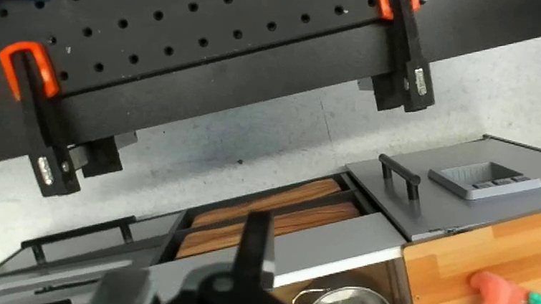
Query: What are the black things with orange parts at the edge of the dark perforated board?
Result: Clamps
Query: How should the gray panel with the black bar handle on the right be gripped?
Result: Close the gripper around the middle of the black bar handle and pull gently.
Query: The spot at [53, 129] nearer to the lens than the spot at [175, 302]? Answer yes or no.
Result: No.
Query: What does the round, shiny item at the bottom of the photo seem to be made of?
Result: It seems to be made of shiny metal.
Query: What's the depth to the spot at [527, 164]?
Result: Depth: 82.3 cm.
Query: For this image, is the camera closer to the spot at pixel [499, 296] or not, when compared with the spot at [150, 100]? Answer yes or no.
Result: No.
